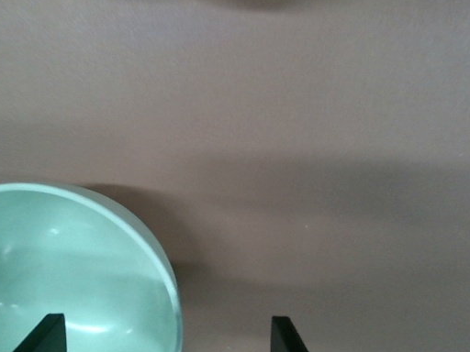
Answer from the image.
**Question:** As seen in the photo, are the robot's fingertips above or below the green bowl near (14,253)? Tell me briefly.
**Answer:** In the photo, the robot's fingertips are below the green bowl near (14,253).

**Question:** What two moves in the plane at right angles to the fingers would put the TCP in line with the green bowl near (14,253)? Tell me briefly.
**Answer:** Just 9.2 centimeters to the left and 2.2 centimeters up.

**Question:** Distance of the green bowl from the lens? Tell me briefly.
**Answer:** It's roughly 20.1 centimeters from the lens.

